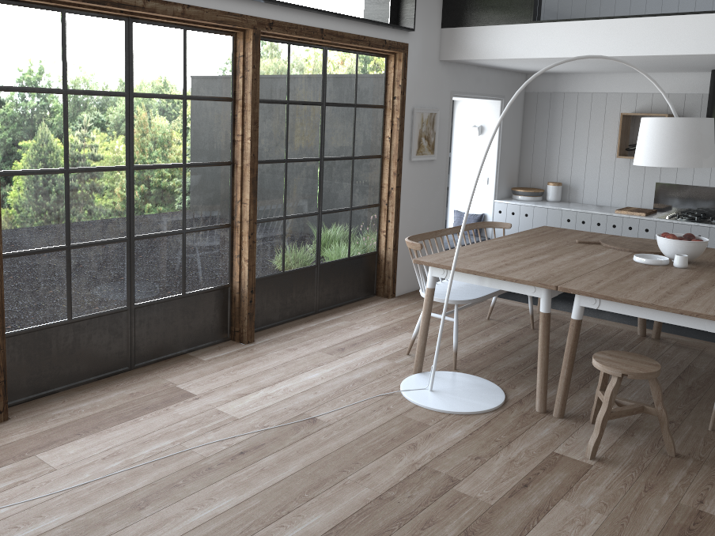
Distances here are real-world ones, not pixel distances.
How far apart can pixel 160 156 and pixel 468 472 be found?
8.43 feet

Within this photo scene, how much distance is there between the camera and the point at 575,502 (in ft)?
10.3

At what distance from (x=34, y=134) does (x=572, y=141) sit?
5.76 metres

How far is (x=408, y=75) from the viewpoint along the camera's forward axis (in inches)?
236

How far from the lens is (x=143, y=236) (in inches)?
168

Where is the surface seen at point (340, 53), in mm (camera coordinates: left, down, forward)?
(140, -1709, 5460)

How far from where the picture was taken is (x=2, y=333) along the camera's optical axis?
3532mm

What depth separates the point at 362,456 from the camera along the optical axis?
346cm

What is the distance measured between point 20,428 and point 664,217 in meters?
5.83

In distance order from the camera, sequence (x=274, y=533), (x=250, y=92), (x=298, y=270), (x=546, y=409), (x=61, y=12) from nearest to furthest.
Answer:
(x=274, y=533), (x=61, y=12), (x=546, y=409), (x=250, y=92), (x=298, y=270)

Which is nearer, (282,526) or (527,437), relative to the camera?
(282,526)

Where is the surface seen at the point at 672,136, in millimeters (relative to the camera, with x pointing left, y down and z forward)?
(-1821, -764, 4061)

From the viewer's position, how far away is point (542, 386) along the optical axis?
4040 millimetres

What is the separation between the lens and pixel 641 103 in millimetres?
7149

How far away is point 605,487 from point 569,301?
13.0 ft

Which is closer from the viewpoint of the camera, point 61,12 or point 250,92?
point 61,12

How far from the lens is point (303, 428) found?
373cm

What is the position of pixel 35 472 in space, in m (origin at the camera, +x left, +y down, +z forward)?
(1.44, 0.91, 3.16)

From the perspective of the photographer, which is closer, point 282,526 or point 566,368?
point 282,526

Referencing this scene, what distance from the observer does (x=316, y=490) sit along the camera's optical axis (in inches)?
124

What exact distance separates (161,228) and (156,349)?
0.78m

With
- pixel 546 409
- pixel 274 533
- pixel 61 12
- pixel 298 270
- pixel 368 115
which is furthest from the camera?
pixel 368 115

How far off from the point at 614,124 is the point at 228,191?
4.53m
